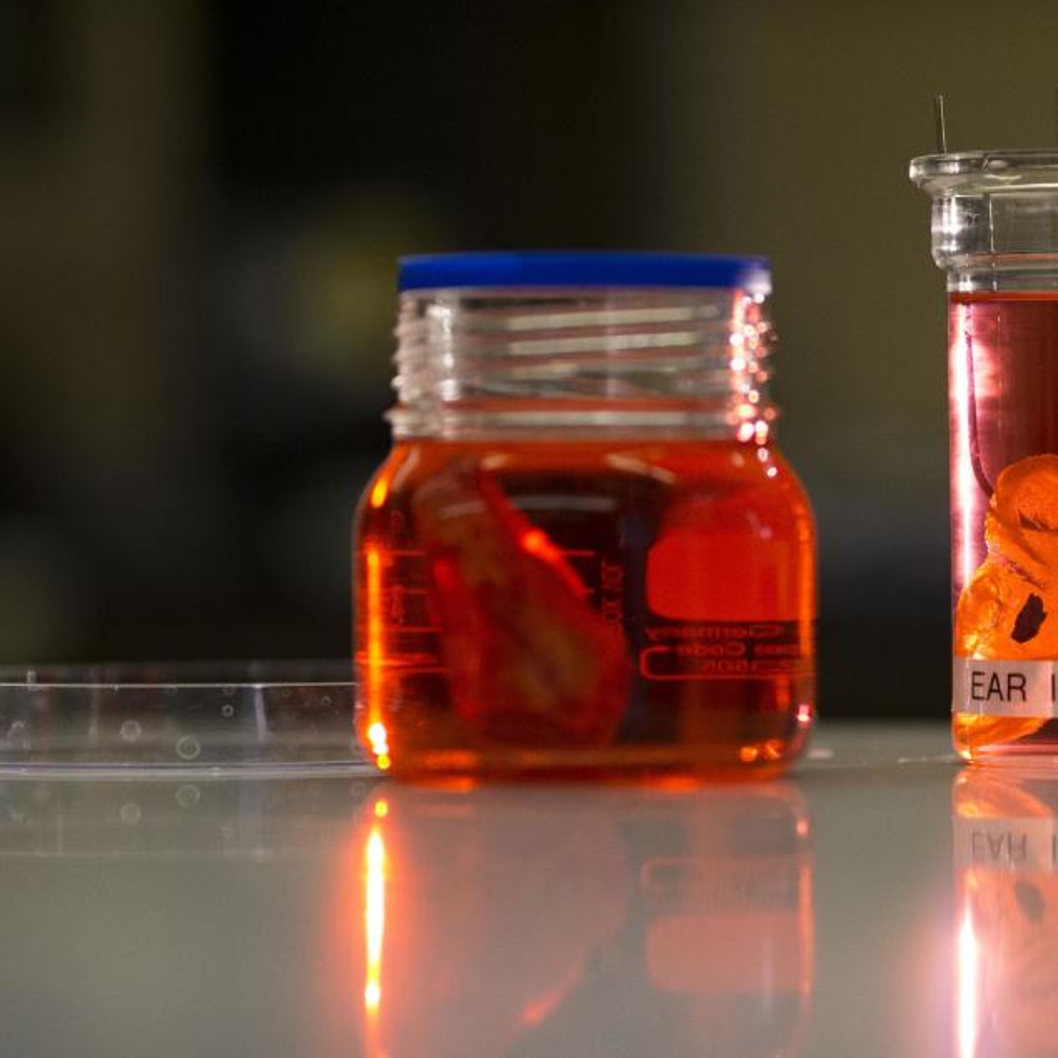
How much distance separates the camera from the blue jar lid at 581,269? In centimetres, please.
73.1 centimetres, roughly.
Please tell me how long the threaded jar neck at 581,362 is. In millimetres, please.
76 millimetres or so.
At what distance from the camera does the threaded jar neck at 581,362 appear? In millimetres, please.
742 millimetres from the camera.
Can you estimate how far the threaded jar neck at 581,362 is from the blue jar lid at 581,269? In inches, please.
They're about 0.8 inches apart.
